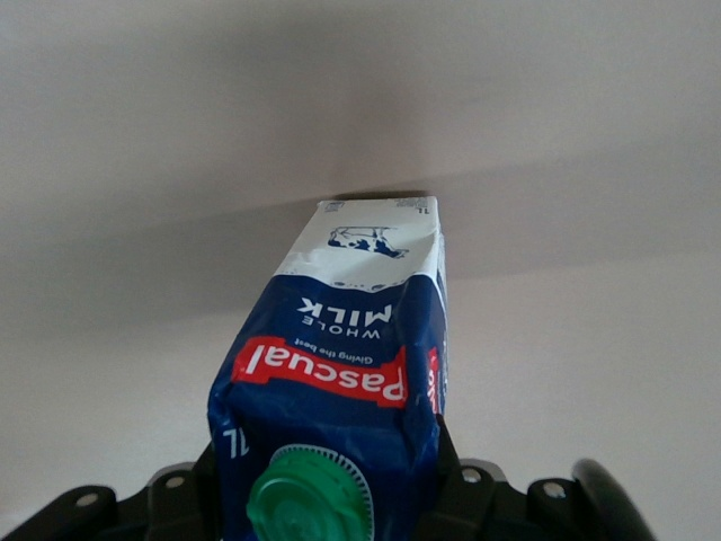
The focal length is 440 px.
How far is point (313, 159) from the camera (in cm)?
27.0
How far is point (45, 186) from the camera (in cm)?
28.8
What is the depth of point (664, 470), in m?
0.45
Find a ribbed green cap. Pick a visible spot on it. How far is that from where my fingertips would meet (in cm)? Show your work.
Where the fingertips would meet: pixel (334, 431), depth ≈ 16.4 cm
Ribbed green cap: pixel (310, 495), depth ≈ 10.5 cm
Forward = object depth − fingertip depth = 10.5 − 16.4 = -5.9 cm
Right of the fingertips ≈ -0.2 cm
Down from the fingertips ≈ -0.6 cm
Distance = √(forward² + right² + down²) = √((-5.9)² + (-0.2)² + (-0.6)²) = 5.9 cm
